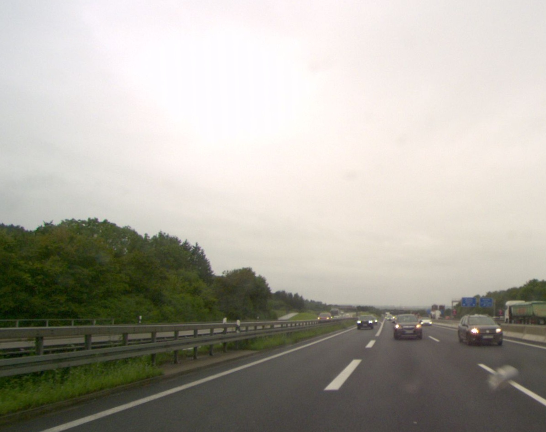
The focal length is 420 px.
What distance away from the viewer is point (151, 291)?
48.5 meters

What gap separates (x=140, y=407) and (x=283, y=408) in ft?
9.74

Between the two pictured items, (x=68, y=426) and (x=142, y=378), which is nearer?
(x=68, y=426)

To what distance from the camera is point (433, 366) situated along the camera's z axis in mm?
11476

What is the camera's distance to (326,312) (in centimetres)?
7116

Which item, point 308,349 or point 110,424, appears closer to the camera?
point 110,424

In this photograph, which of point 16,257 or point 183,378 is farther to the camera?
point 16,257

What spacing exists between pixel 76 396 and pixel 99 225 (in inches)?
3420

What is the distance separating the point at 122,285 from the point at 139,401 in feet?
123

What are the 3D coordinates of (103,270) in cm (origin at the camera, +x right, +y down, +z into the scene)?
(-1509, 559, 4534)

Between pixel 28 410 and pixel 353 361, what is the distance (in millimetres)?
9349

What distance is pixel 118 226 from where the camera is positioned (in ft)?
281

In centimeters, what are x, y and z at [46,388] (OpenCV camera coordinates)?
(-427, 343, 918)

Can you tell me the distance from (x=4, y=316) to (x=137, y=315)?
32.5ft

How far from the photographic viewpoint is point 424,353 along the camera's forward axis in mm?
15755

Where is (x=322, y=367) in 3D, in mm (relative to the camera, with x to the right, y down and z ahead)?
(1517, 4838, 13148)

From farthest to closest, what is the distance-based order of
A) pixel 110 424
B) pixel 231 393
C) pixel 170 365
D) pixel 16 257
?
pixel 16 257, pixel 170 365, pixel 231 393, pixel 110 424

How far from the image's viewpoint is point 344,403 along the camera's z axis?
7347 mm

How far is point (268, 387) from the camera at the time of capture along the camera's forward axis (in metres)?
9.92

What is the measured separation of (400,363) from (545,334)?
400 inches

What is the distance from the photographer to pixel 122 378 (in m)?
10.9

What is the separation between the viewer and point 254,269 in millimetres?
79088

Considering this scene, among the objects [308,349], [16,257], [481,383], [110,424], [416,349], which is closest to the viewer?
[110,424]
